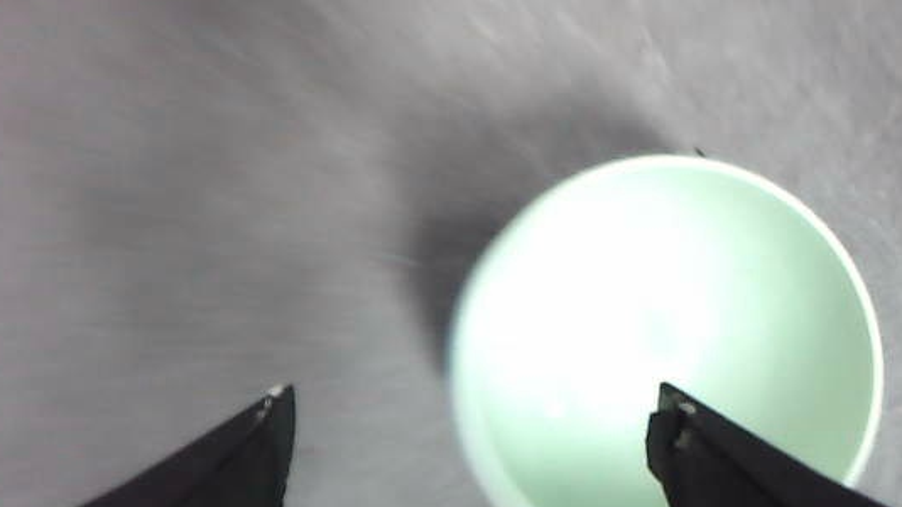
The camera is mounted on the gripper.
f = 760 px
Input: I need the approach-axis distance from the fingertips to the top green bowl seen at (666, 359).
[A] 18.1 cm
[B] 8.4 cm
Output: A
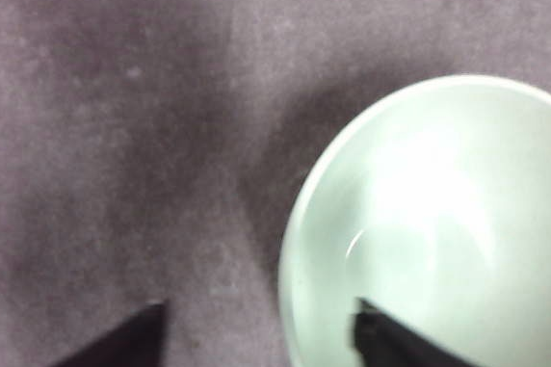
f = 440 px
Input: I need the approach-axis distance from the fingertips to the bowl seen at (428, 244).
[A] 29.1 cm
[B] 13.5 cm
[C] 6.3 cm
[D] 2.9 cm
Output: C
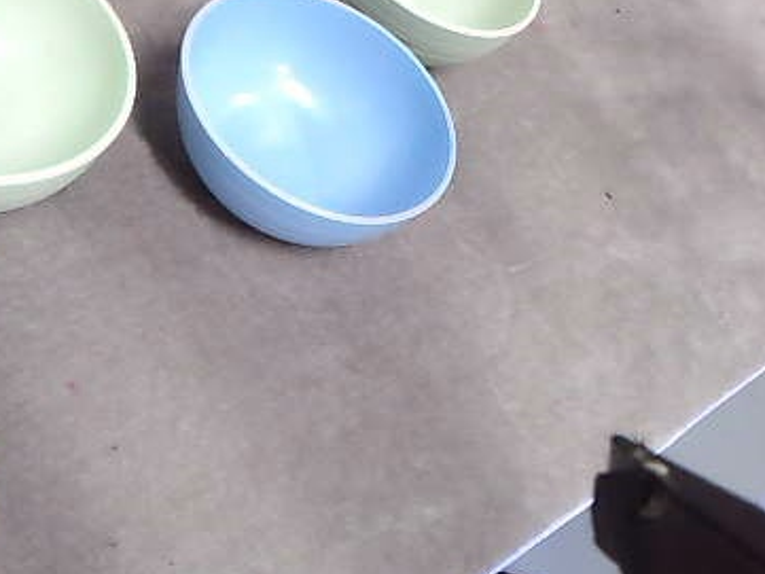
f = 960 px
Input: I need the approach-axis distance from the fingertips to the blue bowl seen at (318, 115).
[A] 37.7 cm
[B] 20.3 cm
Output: A
